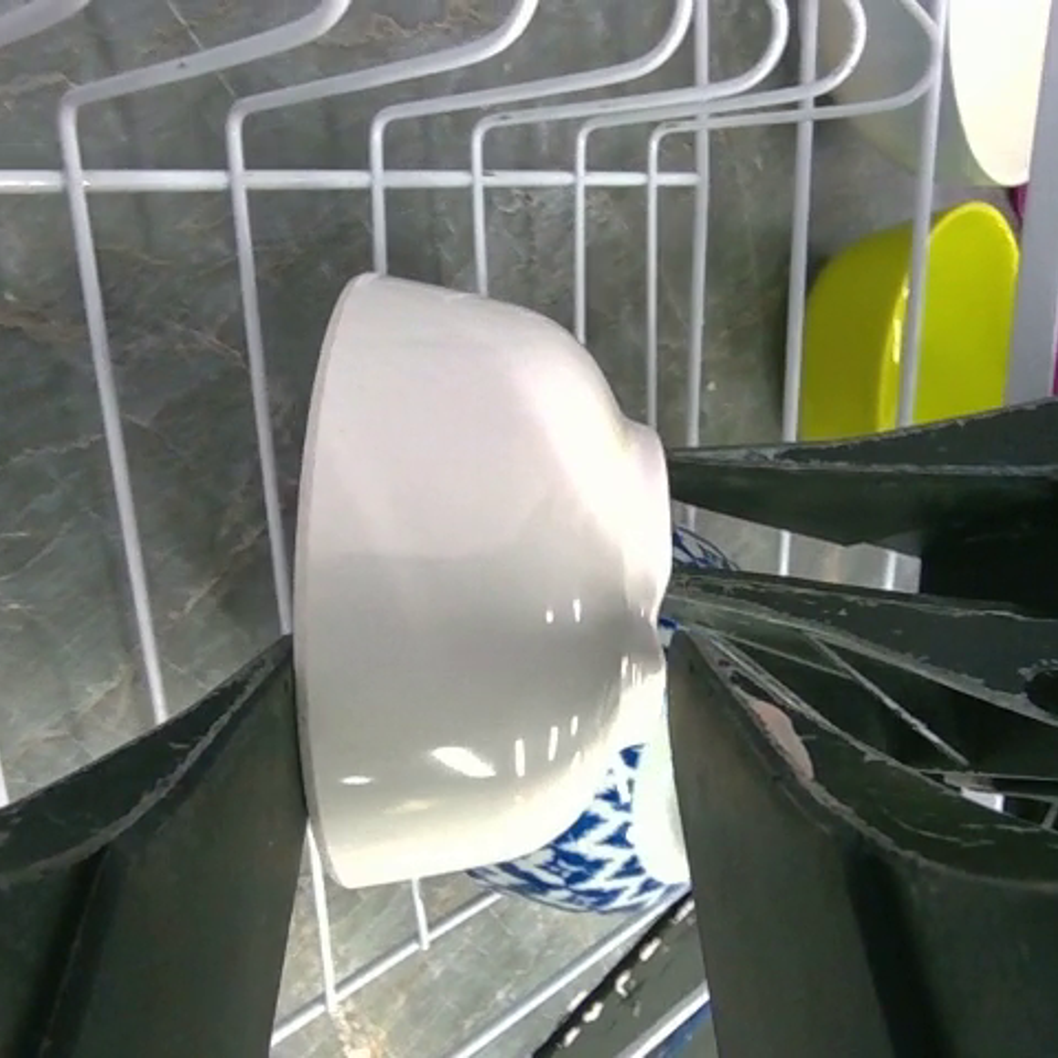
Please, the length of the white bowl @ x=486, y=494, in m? 0.089 m
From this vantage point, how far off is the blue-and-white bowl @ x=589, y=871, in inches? 8.7 in
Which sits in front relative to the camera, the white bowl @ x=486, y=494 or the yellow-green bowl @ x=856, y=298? the white bowl
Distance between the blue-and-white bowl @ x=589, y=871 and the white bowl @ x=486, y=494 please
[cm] 12.2 cm
